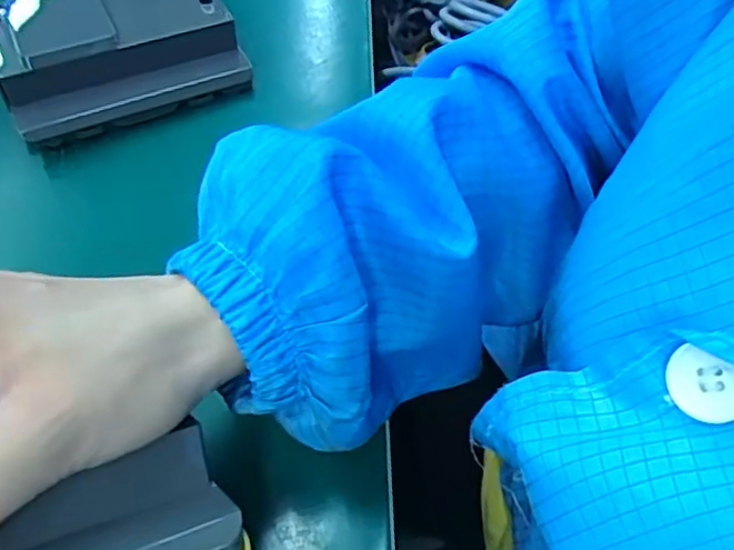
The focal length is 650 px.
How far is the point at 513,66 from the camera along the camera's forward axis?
0.791 feet

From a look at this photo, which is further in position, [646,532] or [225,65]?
[225,65]

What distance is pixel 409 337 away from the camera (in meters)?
0.23

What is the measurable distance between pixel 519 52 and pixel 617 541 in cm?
16.8

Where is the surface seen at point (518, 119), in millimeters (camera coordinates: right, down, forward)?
(58, -60, 253)

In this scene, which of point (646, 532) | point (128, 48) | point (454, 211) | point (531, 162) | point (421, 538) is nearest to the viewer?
point (646, 532)

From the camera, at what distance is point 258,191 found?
0.20 m

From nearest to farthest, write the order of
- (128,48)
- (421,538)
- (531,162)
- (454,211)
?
(454,211)
(531,162)
(128,48)
(421,538)

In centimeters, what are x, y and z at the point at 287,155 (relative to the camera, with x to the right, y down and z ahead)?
(-2.5, -3.7, 20.0)

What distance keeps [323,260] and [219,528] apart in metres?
0.08

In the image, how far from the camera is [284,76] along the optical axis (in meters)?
0.40

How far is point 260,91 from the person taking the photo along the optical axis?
391mm

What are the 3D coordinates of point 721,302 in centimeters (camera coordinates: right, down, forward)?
(8.7, 0.7, 16.2)

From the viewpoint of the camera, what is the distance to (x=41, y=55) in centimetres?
35.0

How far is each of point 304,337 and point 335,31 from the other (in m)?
0.29

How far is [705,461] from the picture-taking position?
0.15 metres

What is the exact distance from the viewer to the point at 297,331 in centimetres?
19.4

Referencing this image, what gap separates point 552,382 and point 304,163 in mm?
97

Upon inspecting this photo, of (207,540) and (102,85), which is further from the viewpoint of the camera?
(102,85)

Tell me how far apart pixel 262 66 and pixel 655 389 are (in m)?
0.30

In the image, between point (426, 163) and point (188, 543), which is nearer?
point (188, 543)

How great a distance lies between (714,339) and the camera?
5.91 inches

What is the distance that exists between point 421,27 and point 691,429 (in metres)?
0.60
